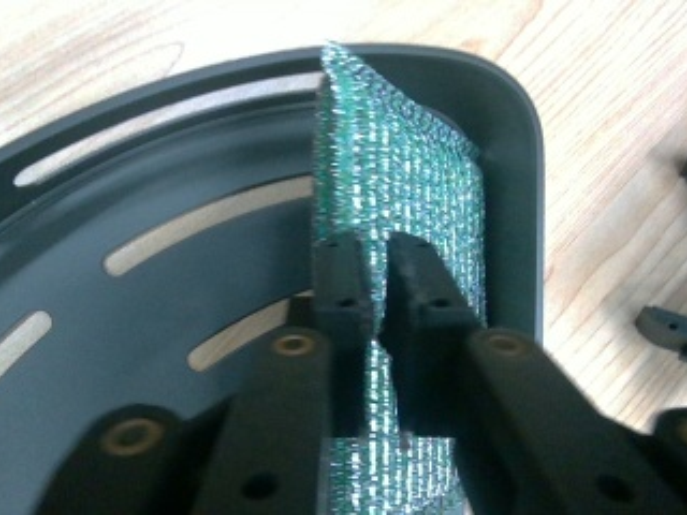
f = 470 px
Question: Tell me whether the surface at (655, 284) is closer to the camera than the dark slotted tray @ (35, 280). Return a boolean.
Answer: false

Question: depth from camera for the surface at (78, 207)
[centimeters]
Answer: approximately 14.2 centimeters

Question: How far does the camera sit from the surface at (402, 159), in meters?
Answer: approximately 0.134 meters

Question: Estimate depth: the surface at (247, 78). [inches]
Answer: approximately 5.3 inches

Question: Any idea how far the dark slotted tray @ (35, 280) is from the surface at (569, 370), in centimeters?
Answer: approximately 20.2 centimeters

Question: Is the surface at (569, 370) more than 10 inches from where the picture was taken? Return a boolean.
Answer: false

